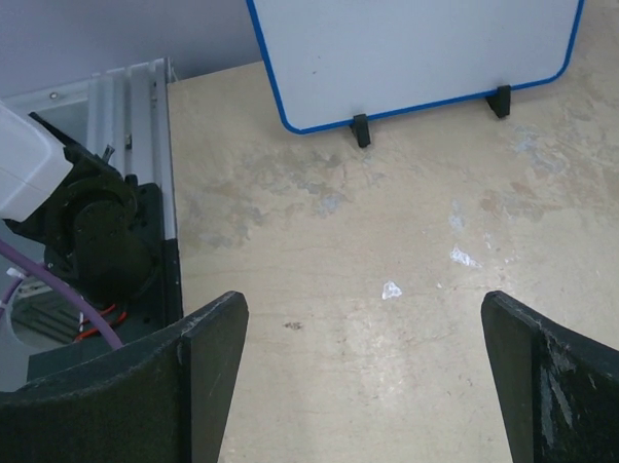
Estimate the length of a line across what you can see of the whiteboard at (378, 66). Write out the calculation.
True size ≈ 30.6 cm
Edges: (266, 66), (566, 66)
Apparent size = 566 - 266 = 300 px
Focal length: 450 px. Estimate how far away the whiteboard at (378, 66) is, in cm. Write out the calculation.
Distance = focal length × true size / apparent size = 450 × 30.6 / 300 = 45.9 cm
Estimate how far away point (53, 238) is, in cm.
29.1
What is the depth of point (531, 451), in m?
0.109
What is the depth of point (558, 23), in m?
0.430
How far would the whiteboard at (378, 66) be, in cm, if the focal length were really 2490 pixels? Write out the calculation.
Distance = focal length × true size / apparent size = 2490 × 30.6 / 300 = 254.0 cm
